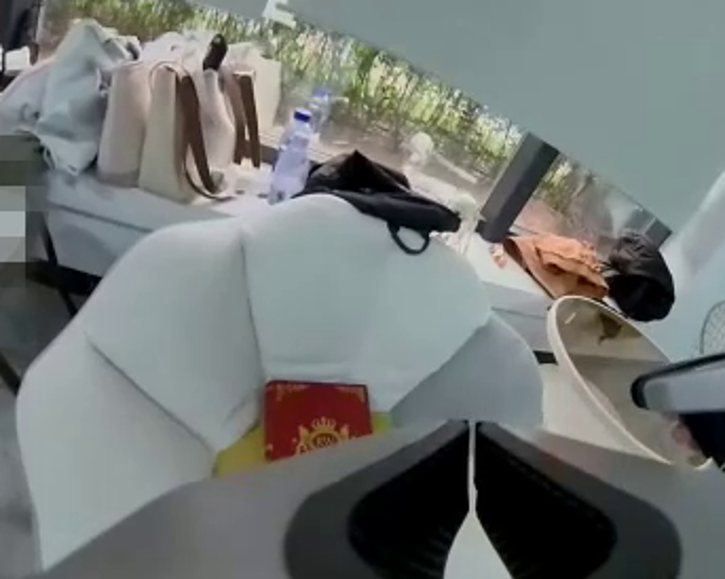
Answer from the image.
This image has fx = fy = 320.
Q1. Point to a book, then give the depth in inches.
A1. (x=315, y=421), 21.0in

